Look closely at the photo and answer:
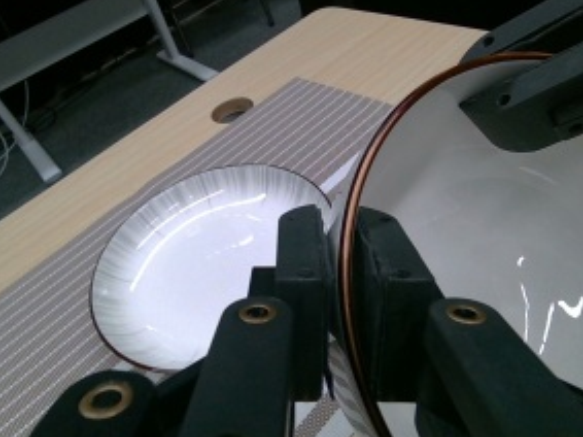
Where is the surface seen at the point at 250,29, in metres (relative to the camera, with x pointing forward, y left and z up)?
(2.198, 0.201, 0.924)

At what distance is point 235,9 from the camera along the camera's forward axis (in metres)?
2.420

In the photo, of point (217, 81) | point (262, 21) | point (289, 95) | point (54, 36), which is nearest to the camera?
point (289, 95)

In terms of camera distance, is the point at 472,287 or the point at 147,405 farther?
the point at 472,287

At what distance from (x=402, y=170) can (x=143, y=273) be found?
0.278 metres

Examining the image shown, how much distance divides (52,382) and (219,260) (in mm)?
142

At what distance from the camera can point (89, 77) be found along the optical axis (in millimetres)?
2159

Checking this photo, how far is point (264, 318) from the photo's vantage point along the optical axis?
0.064 meters

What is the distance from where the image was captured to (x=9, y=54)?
5.484 feet

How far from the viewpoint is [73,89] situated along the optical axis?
6.965 feet

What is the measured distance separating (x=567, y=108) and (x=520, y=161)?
3.6cm

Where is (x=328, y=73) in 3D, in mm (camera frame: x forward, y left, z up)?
(512, -43, 166)

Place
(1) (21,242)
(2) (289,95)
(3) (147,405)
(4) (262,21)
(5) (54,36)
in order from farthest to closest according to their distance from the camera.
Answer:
1. (4) (262,21)
2. (5) (54,36)
3. (2) (289,95)
4. (1) (21,242)
5. (3) (147,405)

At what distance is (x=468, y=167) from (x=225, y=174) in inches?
10.77

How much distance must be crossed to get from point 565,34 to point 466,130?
33mm

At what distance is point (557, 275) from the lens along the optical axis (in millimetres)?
131

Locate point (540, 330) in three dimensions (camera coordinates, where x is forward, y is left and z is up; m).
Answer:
(0.130, -0.074, -0.033)

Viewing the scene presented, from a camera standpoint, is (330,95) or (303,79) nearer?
(330,95)

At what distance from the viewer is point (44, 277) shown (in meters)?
0.386

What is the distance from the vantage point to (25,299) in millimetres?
371

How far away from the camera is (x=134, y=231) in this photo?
36.1 centimetres

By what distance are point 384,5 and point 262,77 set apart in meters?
1.022

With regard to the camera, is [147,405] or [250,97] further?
[250,97]
